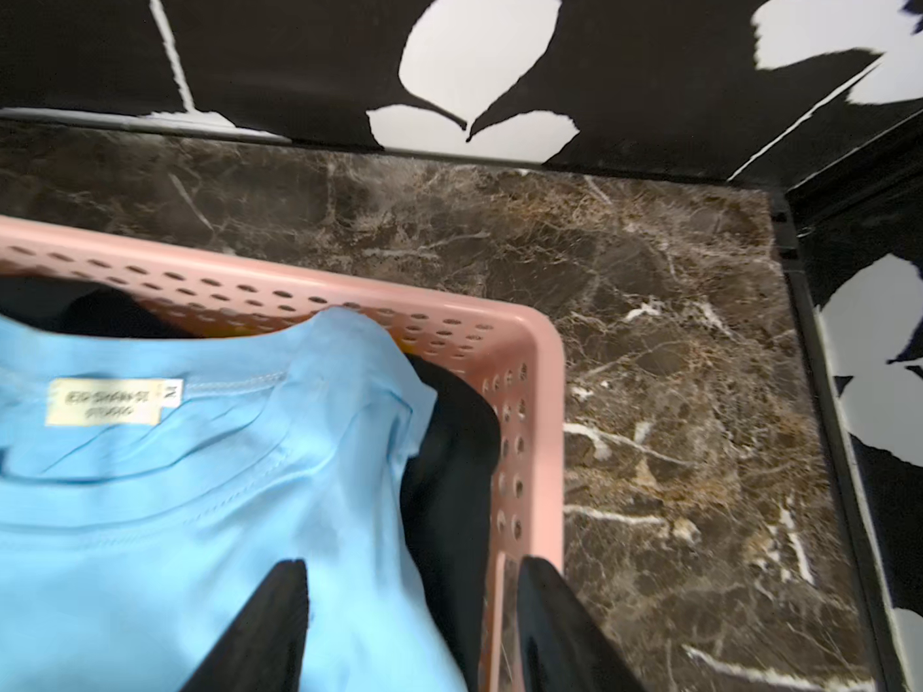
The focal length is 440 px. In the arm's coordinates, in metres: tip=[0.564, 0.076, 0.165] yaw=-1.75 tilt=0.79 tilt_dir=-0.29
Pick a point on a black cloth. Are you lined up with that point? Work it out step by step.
Black cloth: pixel (445, 488)
Spot straight below the gripper: (391, 539)
Gap right in the picture ≈ 0.023 m
Gap up in the picture ≈ 0.015 m
Picture right, in the arm's axes = (cos(yaw), sin(yaw)) = (cos(-1.75), sin(-1.75)) = (-0.178, -0.984)
Picture up, in the arm's axes = (-sin(yaw), cos(yaw)) = (0.984, -0.178)
Move = gap right * picture right + gap up * picture up = 0.023 * (-0.178, -0.984) + 0.015 * (0.984, -0.178) = (0.011, -0.025) m
New position = tip + move = (0.564, 0.076) + (0.011, -0.025) = (0.575, 0.051) m
Distance to move = sqrt(0.011^2 + (-0.025)^2) = 0.027 m
Lined up (within 0.02 m)? 0.027 >= 0.02, so no
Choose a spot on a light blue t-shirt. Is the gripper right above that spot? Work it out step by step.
Light blue t-shirt: pixel (35, 565)
Spot straight below the gripper: (391, 539)
Gap right in the picture ≈ -0.125 m
Gap up in the picture ≈ -0.009 m
Picture right, in the arm's axes = (cos(yaw), sin(yaw)) = (cos(-1.75), sin(-1.75)) = (-0.178, -0.984)
Picture up, in the arm's axes = (-sin(yaw), cos(yaw)) = (0.984, -0.178)
Move = gap right * picture right + gap up * picture up = -0.125 * (-0.178, -0.984) + (-0.009) * (0.984, -0.178) = (0.013, 0.125) m
New position = tip + move = (0.564, 0.076) + (0.013, 0.125) = (0.577, 0.201) m
Distance to move = sqrt(0.013^2 + 0.125^2) = 0.126 m
Lined up (within 0.02 m)? 0.126 >= 0.02, so no
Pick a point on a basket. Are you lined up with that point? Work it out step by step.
Basket: pixel (218, 295)
Spot straight below the gripper: (391, 539)
Gap right in the picture ≈ -0.071 m
Gap up in the picture ≈ 0.085 m
Picture right, in the arm's axes = (cos(yaw), sin(yaw)) = (cos(-1.75), sin(-1.75)) = (-0.178, -0.984)
Picture up, in the arm's axes = (-sin(yaw), cos(yaw)) = (0.984, -0.178)
Move = gap right * picture right + gap up * picture up = -0.071 * (-0.178, -0.984) + 0.085 * (0.984, -0.178) = (0.096, 0.055) m
New position = tip + move = (0.564, 0.076) + (0.096, 0.055) = (0.660, 0.131) m
Distance to move = sqrt(0.096^2 + 0.055^2) = 0.111 m
Lined up (within 0.02 m)? 0.111 >= 0.02, so no
